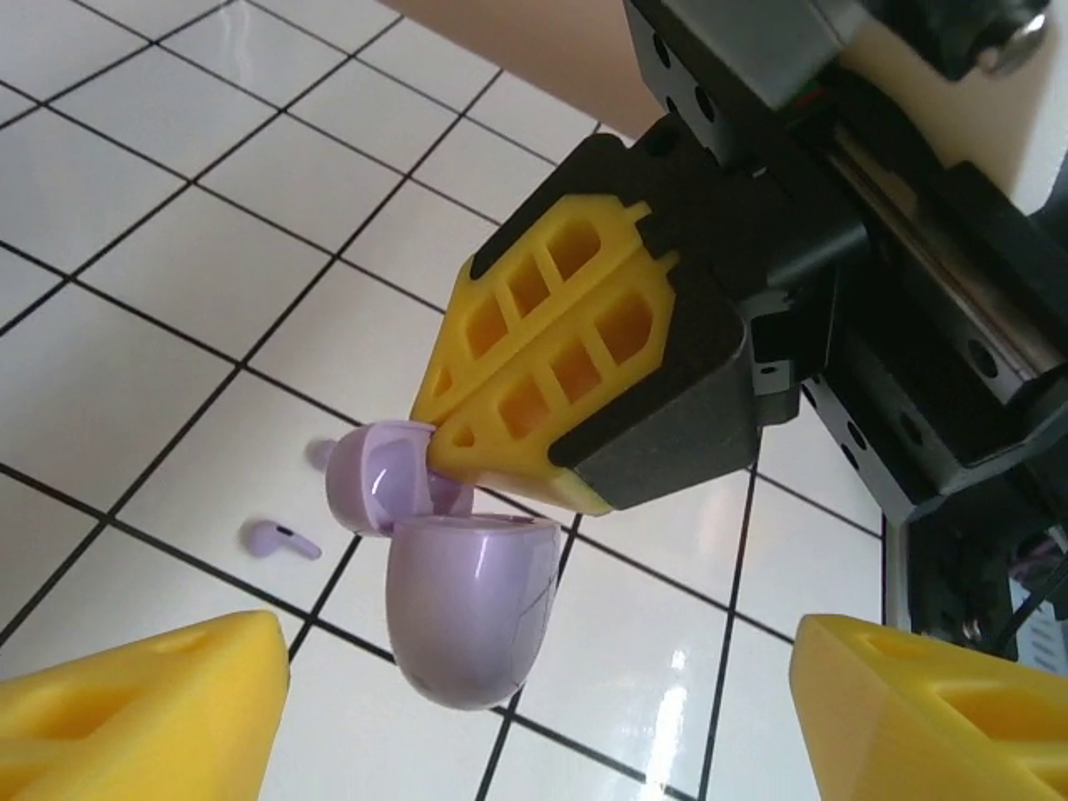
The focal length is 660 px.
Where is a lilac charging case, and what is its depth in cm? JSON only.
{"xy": [469, 576], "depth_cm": 10.0}
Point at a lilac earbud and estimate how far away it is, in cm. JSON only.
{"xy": [264, 534], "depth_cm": 29.9}
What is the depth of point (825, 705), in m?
0.082
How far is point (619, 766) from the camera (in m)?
0.304
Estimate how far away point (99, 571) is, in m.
0.277
